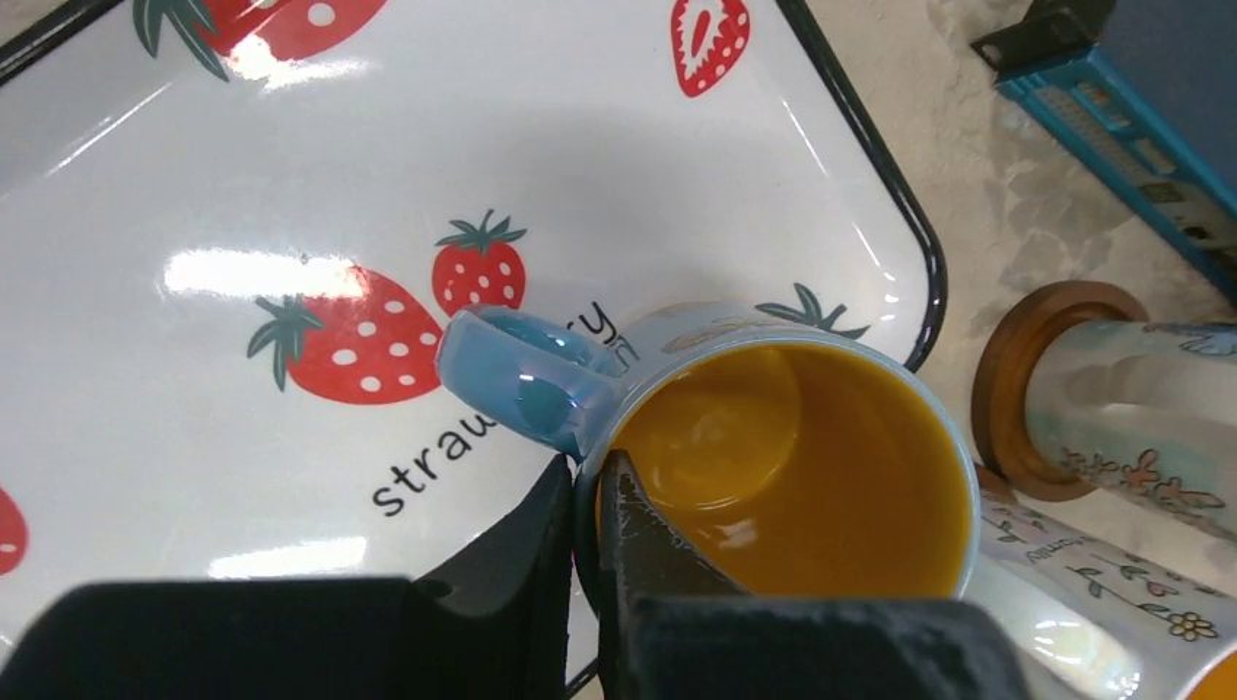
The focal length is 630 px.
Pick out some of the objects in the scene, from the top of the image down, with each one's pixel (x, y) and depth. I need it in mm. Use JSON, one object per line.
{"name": "blue metal box", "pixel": [1142, 94], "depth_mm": 240}
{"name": "white strawberry tray", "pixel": [239, 241], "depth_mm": 196}
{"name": "white floral mug", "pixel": [1145, 414], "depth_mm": 238}
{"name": "white floral mug", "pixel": [1107, 621], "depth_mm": 192}

